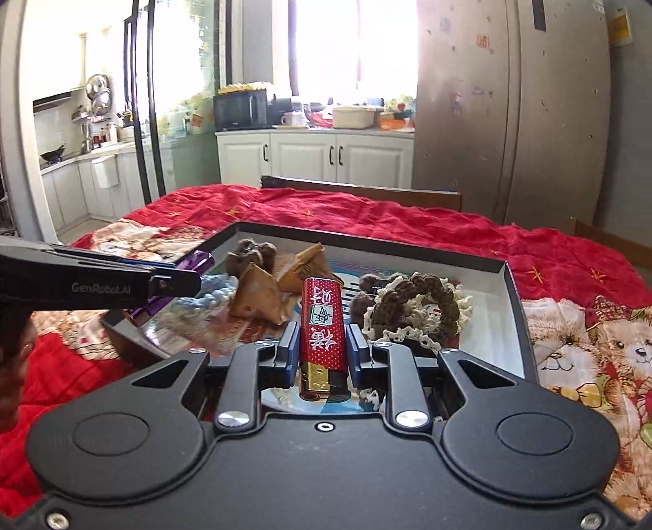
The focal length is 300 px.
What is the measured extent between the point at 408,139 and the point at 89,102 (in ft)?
12.137

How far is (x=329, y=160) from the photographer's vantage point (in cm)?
173.7

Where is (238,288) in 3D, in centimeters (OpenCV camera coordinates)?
(-7.1, 2.6, 24.6)

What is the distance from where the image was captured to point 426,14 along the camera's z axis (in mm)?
893

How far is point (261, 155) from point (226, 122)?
0.391 m

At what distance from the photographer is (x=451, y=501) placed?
33mm

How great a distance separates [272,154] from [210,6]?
141.0cm

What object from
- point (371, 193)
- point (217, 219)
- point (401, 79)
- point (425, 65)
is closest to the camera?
point (217, 219)

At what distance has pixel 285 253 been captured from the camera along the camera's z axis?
35.5 cm

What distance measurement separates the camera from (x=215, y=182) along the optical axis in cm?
222.1

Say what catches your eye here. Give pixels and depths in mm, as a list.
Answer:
- red lighter (322, 321): 144 mm
- paper packets (260, 294): 241 mm
- bear-print cloth (449, 228): 426 mm
- scrunchie (416, 310): 219 mm
- box (509, 285): 244 mm
- purple lighter (196, 261): 218 mm

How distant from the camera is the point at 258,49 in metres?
1.906

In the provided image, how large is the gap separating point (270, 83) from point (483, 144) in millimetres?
1510

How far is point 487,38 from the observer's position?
2.779ft

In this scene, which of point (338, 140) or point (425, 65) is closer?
point (425, 65)

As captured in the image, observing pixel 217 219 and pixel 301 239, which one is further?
pixel 217 219

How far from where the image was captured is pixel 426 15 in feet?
2.934

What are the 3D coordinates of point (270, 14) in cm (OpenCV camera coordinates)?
(-40.0, -182.8, 172.7)
